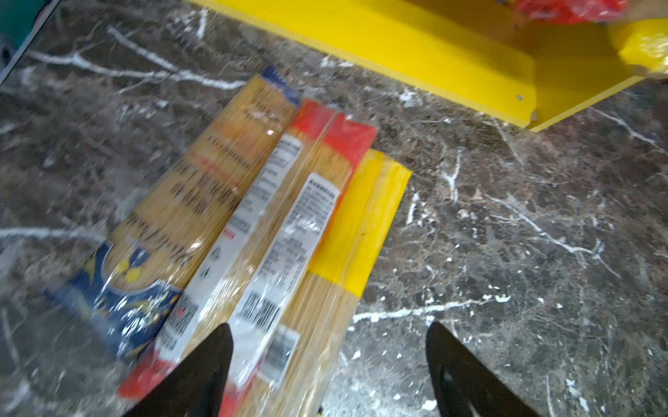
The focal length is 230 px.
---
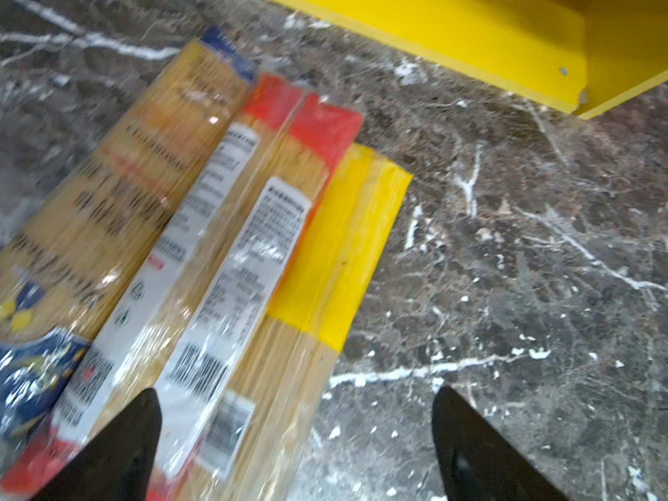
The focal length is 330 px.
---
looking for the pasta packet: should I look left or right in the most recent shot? Left
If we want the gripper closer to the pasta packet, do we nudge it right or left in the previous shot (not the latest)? Left
